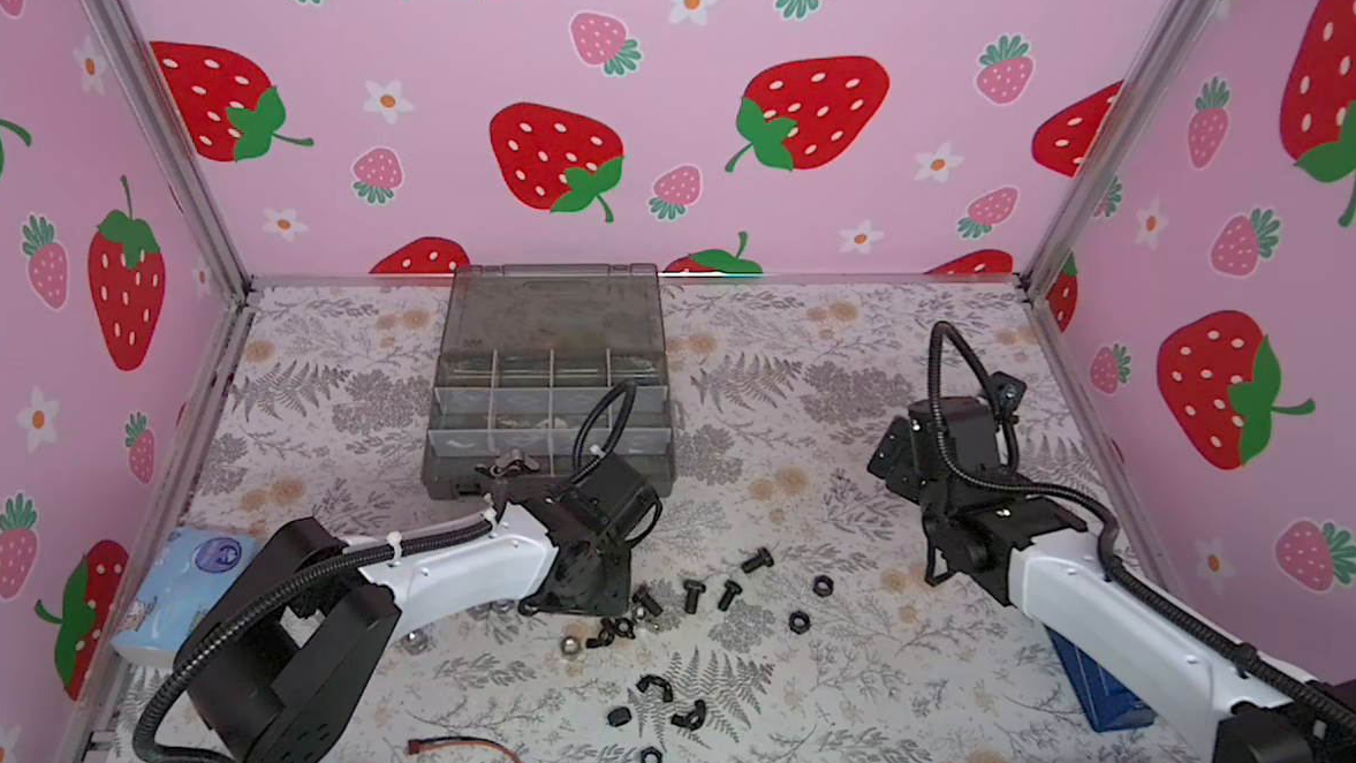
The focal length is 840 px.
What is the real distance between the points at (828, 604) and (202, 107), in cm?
95.5
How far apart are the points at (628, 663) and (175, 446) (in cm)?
66.3
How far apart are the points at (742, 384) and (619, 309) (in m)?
0.21
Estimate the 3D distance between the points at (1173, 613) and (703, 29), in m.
0.75
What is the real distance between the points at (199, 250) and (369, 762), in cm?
73.8
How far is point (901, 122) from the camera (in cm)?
108.0
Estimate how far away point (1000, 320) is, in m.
1.20
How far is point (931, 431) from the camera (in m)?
0.69
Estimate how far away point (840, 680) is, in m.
0.87
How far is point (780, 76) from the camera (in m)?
1.03
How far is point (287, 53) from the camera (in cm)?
99.3
